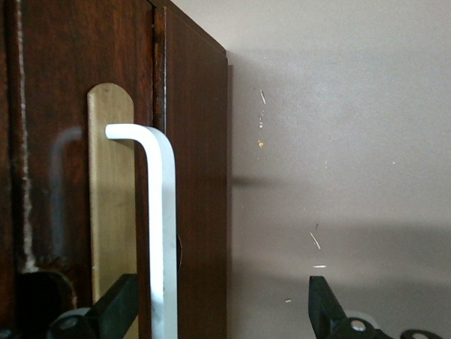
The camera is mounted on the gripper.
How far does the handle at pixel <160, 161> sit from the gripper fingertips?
7.9 centimetres
